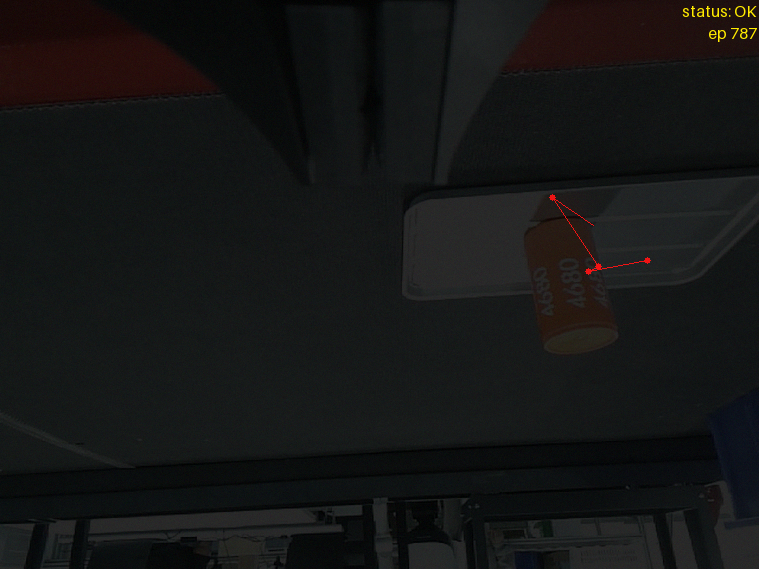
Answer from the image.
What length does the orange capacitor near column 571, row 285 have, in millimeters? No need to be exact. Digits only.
92
